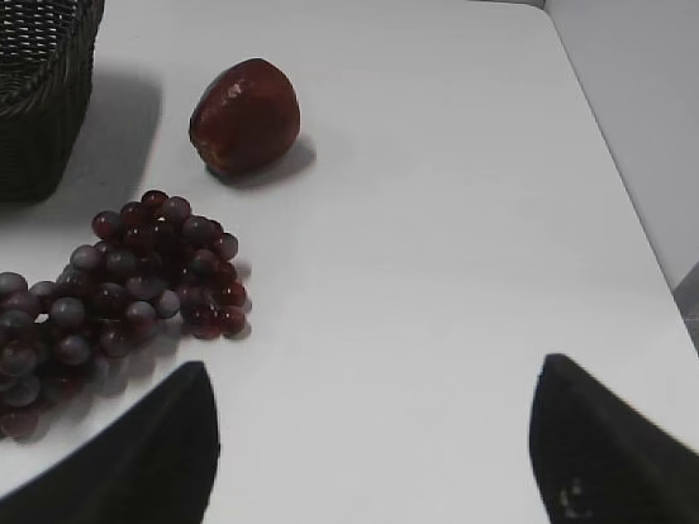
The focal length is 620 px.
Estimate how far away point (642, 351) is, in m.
0.423
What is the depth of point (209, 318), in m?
0.384
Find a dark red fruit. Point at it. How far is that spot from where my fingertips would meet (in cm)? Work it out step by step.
Where the fingertips would meet: pixel (379, 411), depth ≈ 12.1 cm
Dark red fruit: pixel (245, 114), depth ≈ 45.2 cm
Forward = object depth - fingertip depth = 45.2 - 12.1 = 33.1 cm
Right of the fingertips ≈ -10.1 cm
Down from the fingertips ≈ -14.6 cm
Distance = √(forward² + right² + down²) = √(33.1² + (-10.1)² + (-14.6)²) = 37.6 cm
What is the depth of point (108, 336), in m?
0.352
